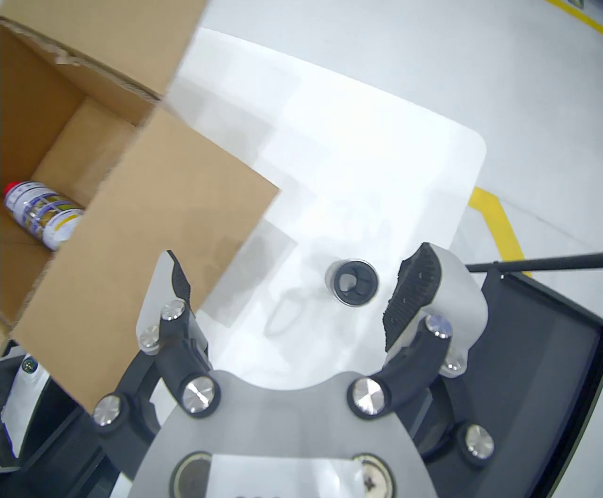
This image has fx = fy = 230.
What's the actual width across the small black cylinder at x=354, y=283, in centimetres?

5.7 cm

